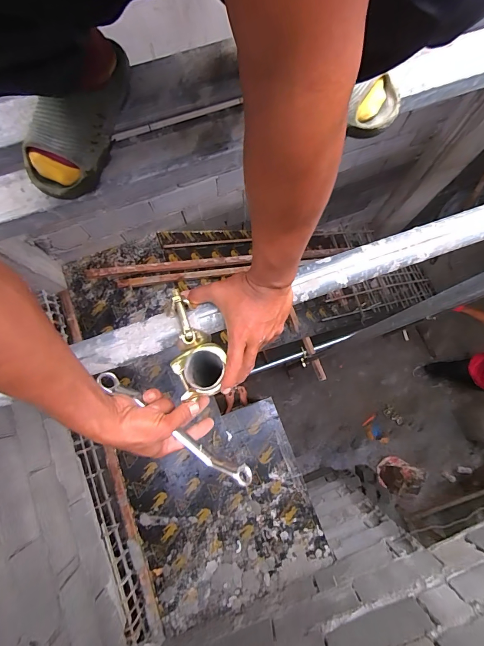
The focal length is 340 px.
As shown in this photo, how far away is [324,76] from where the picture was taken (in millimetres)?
180

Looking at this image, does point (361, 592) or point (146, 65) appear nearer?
point (146, 65)

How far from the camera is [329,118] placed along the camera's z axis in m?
0.201

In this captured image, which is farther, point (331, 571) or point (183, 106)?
point (331, 571)

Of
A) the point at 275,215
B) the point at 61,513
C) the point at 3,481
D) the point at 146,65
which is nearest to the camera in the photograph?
the point at 275,215

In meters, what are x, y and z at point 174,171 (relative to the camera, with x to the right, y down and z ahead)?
(-0.104, -0.232, 0.521)

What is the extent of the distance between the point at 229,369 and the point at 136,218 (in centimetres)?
218.2

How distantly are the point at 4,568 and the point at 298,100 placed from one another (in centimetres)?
176.1

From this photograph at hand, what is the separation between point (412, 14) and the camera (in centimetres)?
18.5

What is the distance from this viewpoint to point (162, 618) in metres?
2.220

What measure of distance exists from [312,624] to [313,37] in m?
2.339

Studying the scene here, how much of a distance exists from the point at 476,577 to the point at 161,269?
97.94 inches

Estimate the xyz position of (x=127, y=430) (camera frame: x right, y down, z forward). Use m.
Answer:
(-0.126, 0.119, 0.375)

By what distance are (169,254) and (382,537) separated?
246.4cm

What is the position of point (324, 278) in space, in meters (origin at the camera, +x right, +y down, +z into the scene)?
(0.109, -0.059, 0.448)

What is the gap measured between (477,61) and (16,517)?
2.174 metres

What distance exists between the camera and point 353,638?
60.45 inches

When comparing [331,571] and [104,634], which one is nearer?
[104,634]

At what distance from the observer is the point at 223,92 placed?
1.856 ft

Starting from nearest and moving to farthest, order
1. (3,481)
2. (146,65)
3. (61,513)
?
(146,65) < (3,481) < (61,513)

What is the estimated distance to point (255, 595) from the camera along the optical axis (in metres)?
2.177

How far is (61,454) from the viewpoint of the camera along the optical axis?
1.936 metres

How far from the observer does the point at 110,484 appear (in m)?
2.388
